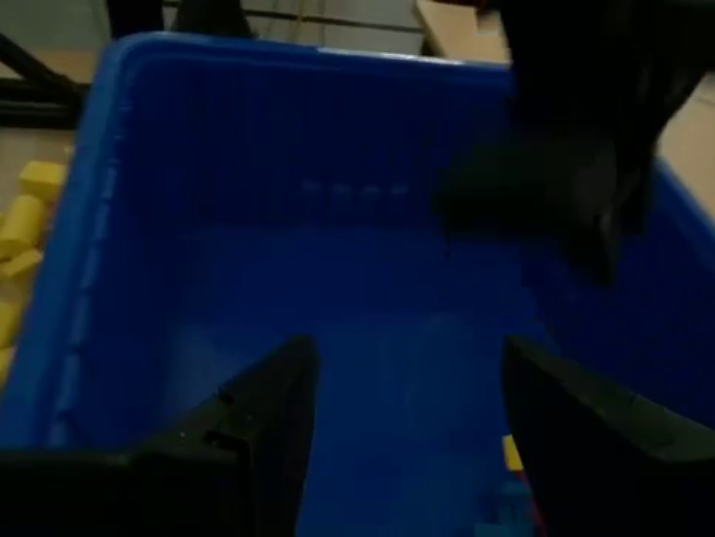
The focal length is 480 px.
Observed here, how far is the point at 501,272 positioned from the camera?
0.565 m

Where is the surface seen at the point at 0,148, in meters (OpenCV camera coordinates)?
(-0.407, -0.137, 0.549)

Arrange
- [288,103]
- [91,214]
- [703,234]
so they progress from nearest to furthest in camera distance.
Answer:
[91,214], [703,234], [288,103]

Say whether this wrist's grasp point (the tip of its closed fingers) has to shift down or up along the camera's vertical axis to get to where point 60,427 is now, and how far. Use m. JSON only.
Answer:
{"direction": "down", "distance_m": 0.047}

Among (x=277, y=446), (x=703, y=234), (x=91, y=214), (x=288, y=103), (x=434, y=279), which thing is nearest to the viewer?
(x=277, y=446)

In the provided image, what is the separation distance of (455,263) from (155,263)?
0.321 meters

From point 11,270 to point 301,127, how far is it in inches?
11.76

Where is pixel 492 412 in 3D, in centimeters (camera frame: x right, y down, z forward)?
(12.6, 13.4, 45.0)

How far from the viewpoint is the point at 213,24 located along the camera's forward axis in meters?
0.518

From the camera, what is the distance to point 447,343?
0.489m

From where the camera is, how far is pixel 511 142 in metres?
0.182

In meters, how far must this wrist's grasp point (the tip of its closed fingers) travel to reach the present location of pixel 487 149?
0.107

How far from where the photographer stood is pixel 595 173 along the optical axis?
0.169 metres

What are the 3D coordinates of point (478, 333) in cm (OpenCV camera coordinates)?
(12.6, 6.7, 50.4)

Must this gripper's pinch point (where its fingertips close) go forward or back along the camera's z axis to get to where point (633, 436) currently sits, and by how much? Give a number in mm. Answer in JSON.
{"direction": "back", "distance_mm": 45}

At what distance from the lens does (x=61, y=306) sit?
0.223m

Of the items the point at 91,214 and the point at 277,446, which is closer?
the point at 277,446

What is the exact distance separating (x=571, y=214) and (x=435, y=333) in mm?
344

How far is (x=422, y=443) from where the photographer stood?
0.420 metres

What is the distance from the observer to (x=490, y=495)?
15.79 inches

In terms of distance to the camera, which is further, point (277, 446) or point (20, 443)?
point (20, 443)

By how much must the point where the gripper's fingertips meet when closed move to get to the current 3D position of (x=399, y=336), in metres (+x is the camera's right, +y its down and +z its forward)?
(0.032, 0.049, 0.376)

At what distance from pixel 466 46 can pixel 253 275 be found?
2.474ft

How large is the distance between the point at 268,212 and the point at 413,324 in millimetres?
195

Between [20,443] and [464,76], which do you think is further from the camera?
[464,76]

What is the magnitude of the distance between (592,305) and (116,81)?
0.437 metres

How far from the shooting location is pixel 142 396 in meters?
0.346
